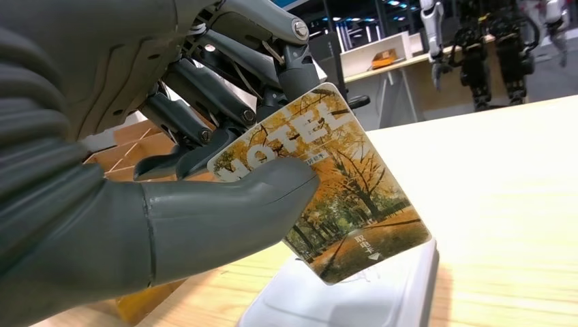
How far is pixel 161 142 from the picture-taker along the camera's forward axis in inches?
12.35
